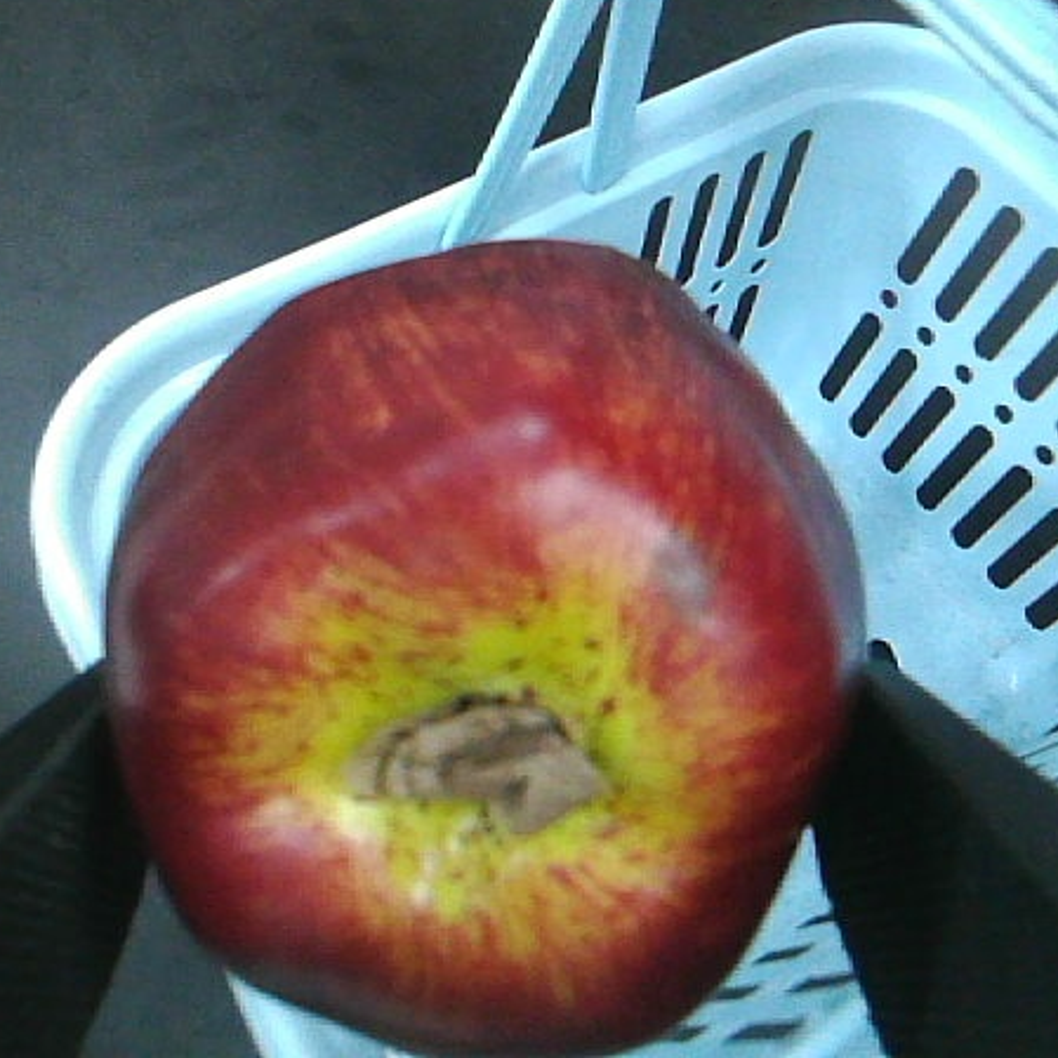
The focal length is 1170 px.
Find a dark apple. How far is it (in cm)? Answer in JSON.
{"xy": [486, 592], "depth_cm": 9.0}
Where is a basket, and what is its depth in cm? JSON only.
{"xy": [979, 281], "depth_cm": 35.0}
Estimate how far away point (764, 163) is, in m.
0.318
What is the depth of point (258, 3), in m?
0.589
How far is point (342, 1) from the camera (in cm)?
59.2
